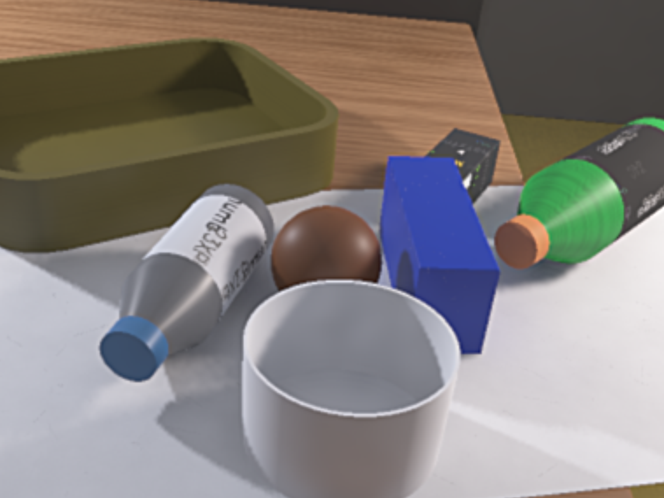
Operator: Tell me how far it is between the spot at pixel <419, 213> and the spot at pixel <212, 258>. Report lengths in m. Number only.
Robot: 0.121
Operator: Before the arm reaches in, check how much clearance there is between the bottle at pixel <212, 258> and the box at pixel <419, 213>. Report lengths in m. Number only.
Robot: 0.072
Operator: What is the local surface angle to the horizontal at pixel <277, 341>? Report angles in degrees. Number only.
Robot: 89
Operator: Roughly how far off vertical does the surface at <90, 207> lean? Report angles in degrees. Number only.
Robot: 0
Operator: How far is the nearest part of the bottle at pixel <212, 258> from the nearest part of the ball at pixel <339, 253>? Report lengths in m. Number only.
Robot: 0.010
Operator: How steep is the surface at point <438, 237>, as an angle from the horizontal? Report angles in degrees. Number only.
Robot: 0
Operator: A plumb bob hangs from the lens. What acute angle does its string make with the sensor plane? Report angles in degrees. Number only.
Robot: 32
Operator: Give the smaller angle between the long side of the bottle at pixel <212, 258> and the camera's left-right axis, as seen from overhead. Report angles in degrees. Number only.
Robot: 74
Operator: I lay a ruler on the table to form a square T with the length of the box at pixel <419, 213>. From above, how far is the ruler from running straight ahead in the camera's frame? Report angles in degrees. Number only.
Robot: 86
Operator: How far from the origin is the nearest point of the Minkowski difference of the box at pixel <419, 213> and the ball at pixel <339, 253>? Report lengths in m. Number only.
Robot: 0.012
